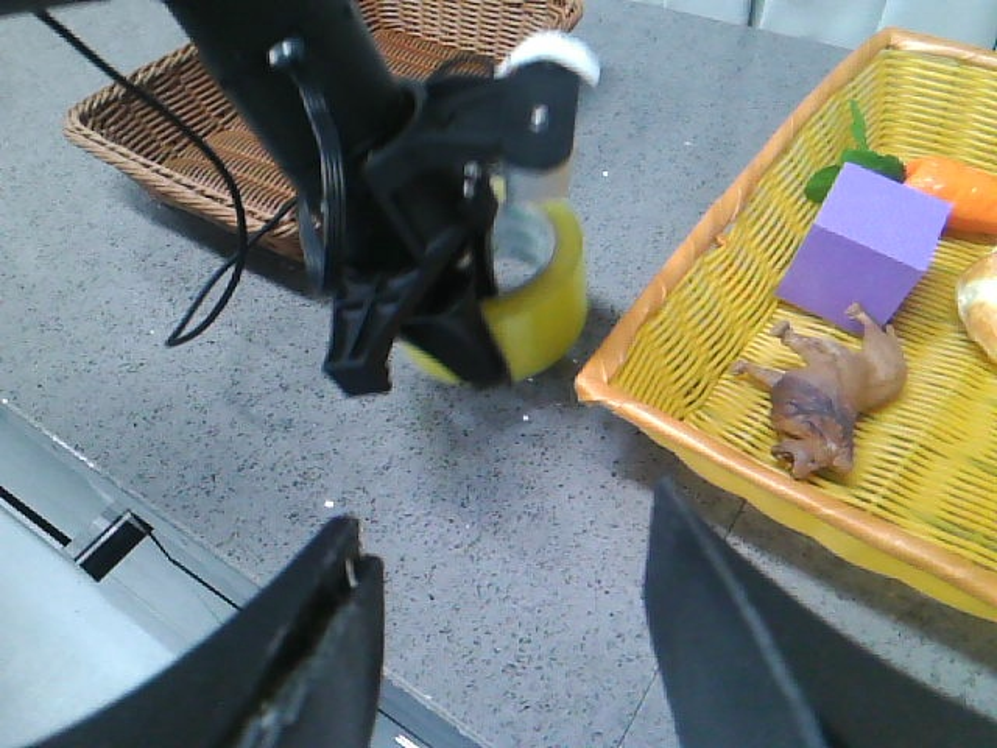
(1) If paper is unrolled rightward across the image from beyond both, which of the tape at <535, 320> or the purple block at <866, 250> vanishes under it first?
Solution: The tape.
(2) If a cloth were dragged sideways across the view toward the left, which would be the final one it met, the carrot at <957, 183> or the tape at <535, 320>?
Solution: The tape.
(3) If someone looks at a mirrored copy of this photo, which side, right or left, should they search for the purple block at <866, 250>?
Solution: Left.
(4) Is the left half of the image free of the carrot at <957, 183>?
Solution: Yes.
